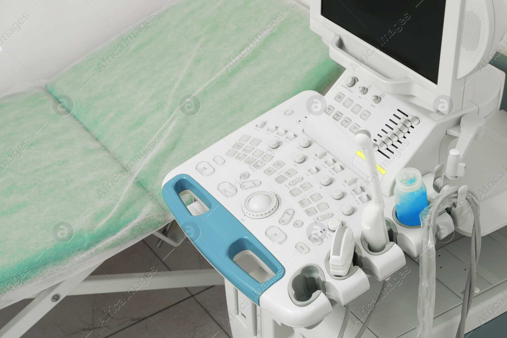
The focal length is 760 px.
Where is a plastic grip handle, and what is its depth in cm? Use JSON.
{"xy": [219, 236], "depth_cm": 147.1}
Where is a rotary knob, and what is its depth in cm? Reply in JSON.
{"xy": [260, 205], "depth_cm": 149.5}
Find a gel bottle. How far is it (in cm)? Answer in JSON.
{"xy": [409, 196], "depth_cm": 136.9}
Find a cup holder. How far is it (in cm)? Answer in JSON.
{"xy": [306, 284], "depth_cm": 140.4}
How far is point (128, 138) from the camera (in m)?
2.08
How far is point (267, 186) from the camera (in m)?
1.53
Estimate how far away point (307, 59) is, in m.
2.13
